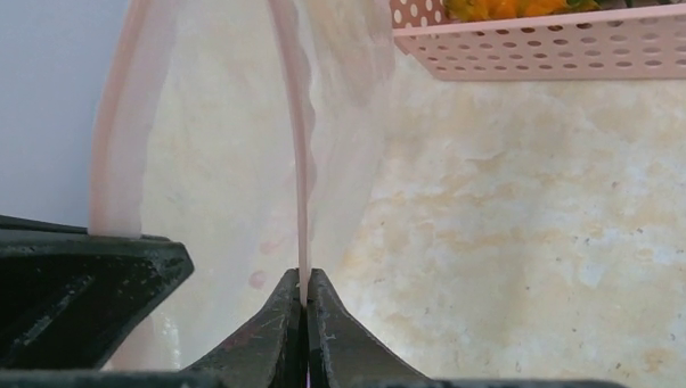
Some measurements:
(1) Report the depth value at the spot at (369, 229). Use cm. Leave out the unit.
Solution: 39.0
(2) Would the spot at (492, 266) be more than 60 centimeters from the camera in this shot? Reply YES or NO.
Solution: NO
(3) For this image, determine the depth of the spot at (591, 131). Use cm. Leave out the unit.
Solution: 32.4
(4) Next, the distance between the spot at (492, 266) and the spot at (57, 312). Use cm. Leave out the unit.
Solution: 26.9
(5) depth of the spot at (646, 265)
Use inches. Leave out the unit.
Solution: 11.2
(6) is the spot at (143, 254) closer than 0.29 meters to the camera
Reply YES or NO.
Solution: YES
